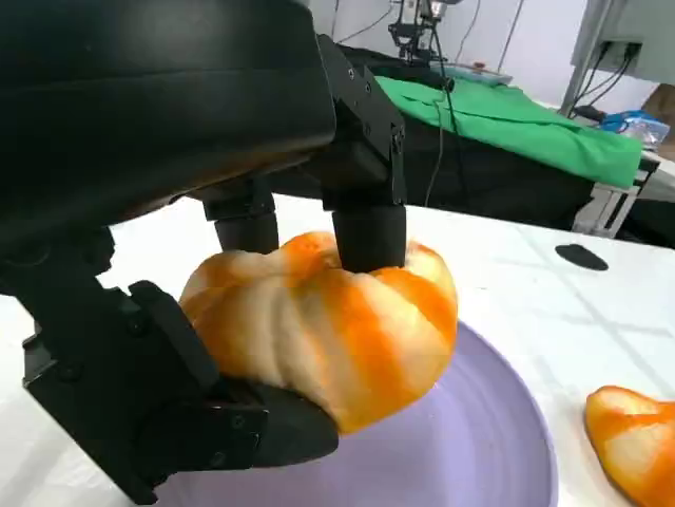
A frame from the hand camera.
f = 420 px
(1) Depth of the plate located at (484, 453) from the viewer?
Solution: Maybe 20.1 cm.
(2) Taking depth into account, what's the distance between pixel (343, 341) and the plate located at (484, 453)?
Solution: approx 13.8 cm
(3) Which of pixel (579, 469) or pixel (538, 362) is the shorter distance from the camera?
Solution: Pixel (579, 469).
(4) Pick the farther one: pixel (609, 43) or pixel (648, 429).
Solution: Farther: pixel (609, 43)
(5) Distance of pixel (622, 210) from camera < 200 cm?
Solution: yes
